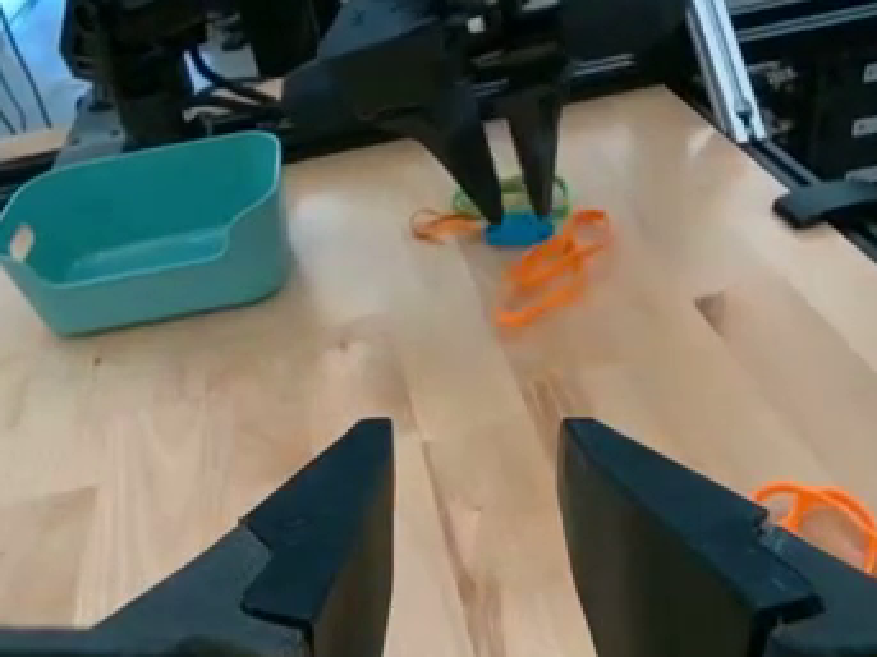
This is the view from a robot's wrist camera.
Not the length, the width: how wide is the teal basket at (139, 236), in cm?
14
